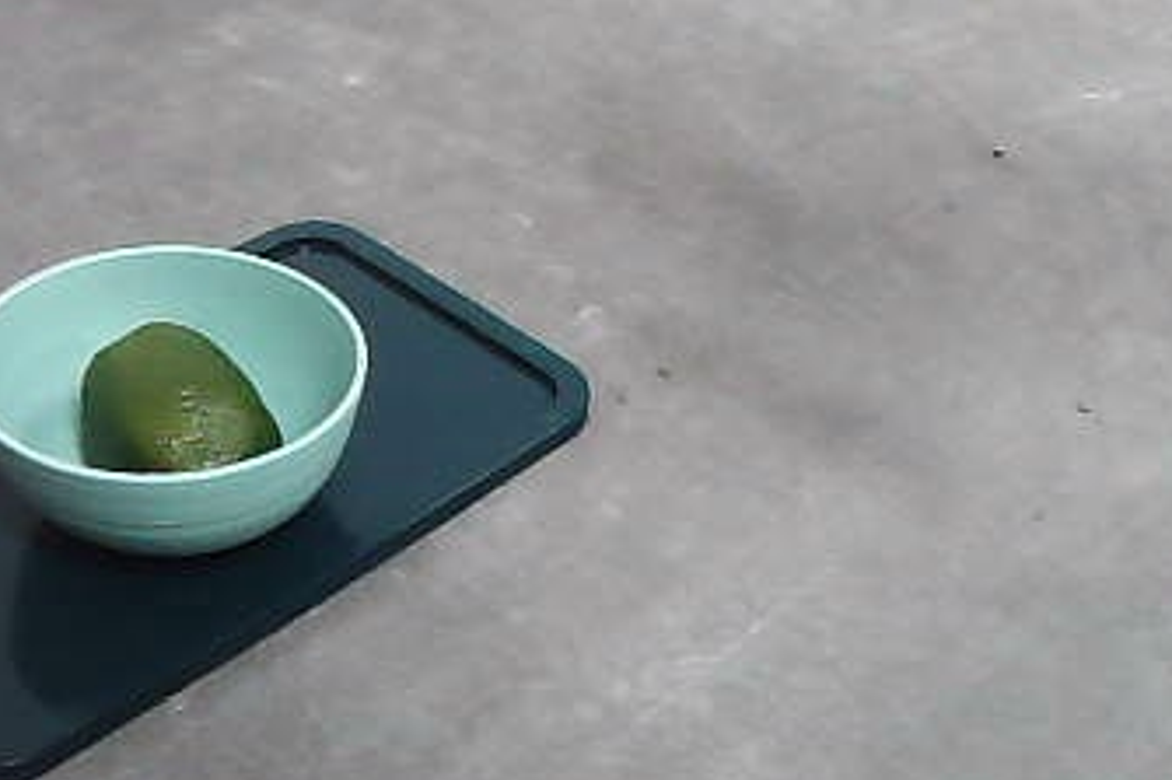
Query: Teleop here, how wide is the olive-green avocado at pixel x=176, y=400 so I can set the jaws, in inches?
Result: about 2.1 inches
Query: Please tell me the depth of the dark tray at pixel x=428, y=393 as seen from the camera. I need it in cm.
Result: about 58.3 centimeters
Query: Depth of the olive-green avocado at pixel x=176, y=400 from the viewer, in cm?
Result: about 49.5 centimeters
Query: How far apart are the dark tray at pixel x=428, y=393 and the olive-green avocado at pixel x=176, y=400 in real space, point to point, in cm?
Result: about 11.1 centimeters
